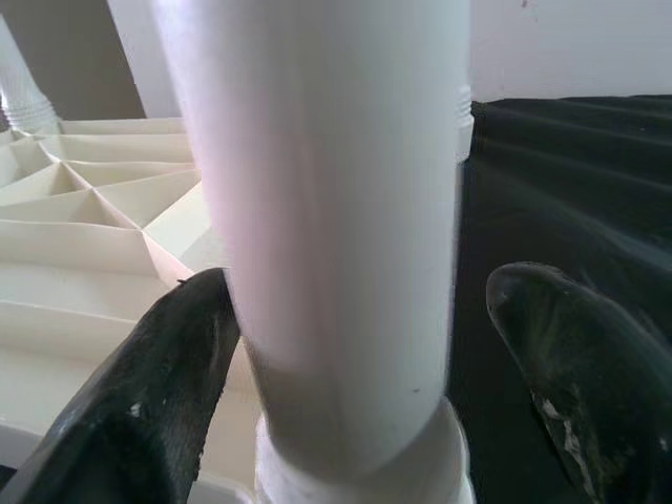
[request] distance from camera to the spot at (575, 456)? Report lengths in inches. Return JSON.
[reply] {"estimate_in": 2.7}
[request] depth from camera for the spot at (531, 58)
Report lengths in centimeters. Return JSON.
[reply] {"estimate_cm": 47.1}
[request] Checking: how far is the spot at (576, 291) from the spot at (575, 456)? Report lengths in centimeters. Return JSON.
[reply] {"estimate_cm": 2.8}
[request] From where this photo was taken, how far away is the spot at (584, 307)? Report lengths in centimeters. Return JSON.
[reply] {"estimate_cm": 7.2}
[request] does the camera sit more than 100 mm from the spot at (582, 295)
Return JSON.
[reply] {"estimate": false}
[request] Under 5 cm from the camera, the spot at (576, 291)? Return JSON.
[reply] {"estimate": false}
